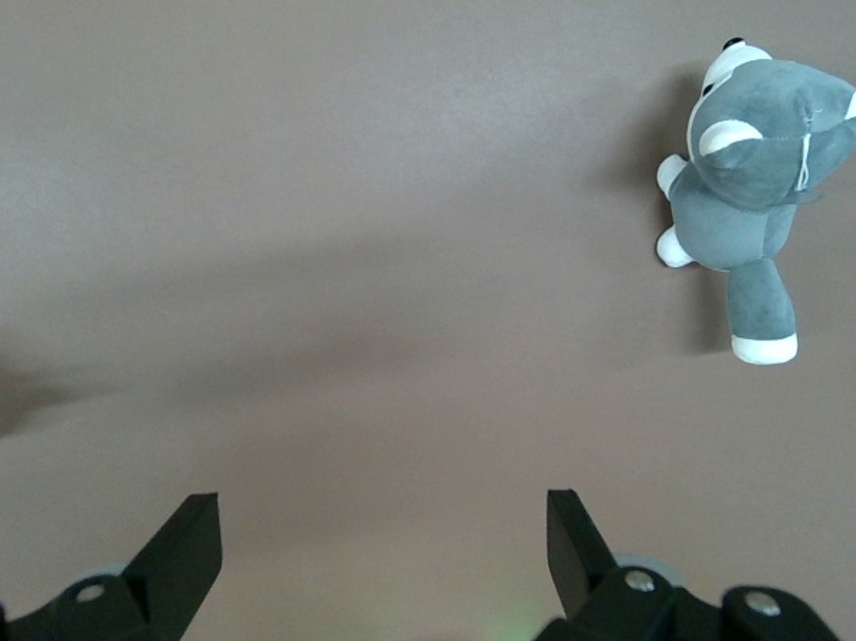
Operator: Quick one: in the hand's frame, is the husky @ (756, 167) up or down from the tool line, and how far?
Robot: You'd move 0.128 m up.
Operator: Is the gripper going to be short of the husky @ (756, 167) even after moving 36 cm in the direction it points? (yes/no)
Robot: No
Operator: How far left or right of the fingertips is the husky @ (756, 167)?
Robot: I'd say 0.264 m to the right.
